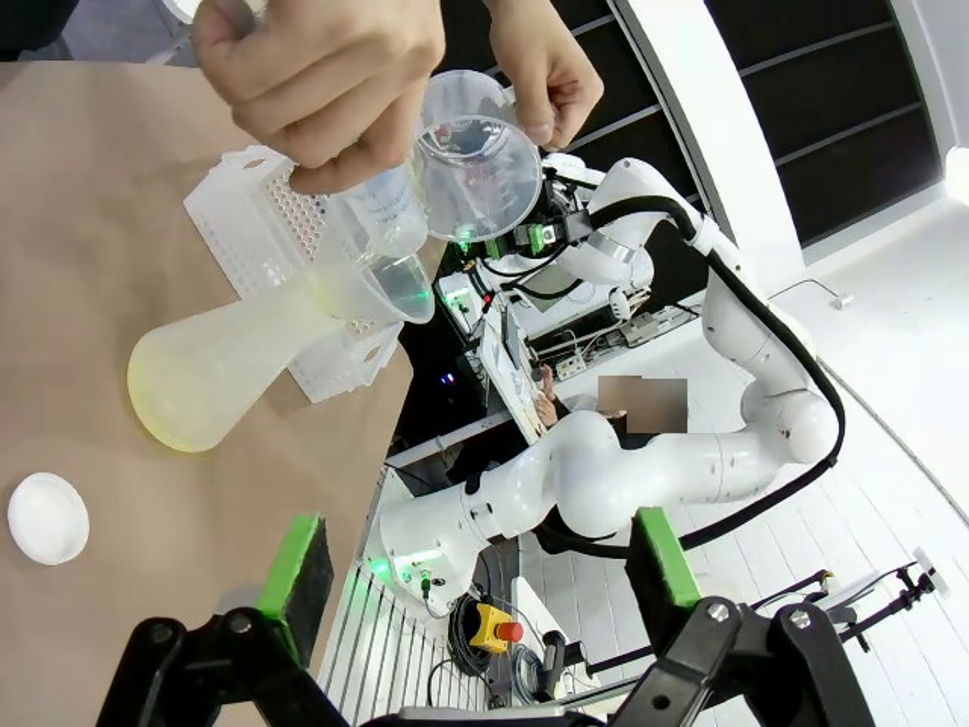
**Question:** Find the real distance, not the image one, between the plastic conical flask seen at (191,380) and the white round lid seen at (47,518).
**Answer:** 14.2 cm

